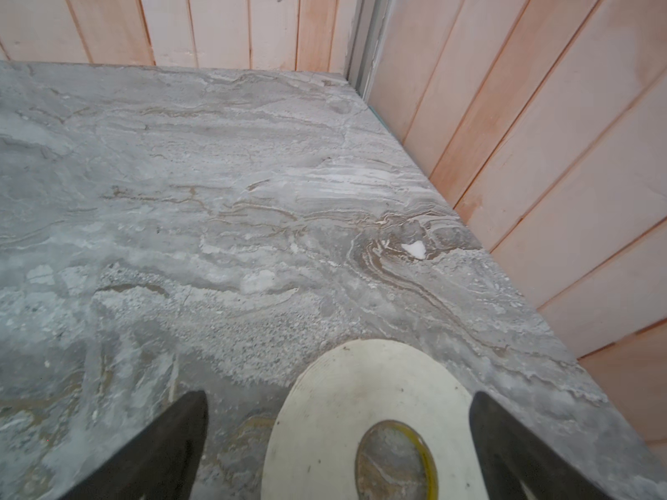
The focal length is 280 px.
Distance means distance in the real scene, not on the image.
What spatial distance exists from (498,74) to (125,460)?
372mm

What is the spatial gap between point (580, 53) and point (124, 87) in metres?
0.436

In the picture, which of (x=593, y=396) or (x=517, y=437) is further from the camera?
(x=593, y=396)

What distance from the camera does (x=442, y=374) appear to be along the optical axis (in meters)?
0.169

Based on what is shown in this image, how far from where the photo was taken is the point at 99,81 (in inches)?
12.01

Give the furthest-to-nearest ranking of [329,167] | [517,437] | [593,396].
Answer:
[329,167], [593,396], [517,437]

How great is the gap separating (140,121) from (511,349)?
1.235 ft

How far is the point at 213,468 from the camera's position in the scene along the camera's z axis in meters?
0.133

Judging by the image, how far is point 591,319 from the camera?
24.5 cm

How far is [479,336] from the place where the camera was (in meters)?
0.201

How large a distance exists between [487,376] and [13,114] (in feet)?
1.421

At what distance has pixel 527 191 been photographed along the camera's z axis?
276 mm

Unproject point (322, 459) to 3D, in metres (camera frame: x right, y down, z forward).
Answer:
(-0.005, 0.092, 0.134)

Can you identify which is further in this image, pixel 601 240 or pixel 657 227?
pixel 601 240

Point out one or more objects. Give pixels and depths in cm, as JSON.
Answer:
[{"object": "flat tape roll", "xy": [343, 389], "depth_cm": 15.3}]

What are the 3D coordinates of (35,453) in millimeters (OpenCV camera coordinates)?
(-130, 83, 125)

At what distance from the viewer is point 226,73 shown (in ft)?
1.198

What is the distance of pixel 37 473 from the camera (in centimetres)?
12.2
